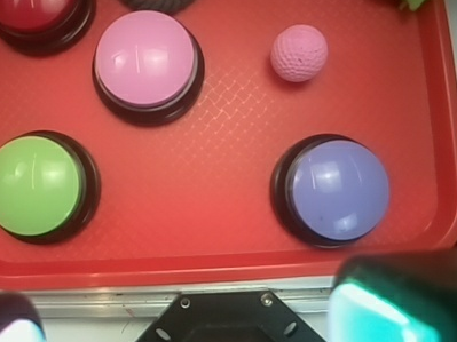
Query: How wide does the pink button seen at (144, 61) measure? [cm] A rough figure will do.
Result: 8
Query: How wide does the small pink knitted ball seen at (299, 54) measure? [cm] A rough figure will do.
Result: 5
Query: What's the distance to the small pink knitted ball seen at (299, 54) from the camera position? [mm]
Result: 298
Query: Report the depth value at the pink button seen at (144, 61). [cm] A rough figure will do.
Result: 28
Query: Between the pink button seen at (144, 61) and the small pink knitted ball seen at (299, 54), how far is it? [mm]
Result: 122
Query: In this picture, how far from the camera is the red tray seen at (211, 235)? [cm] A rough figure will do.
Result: 31
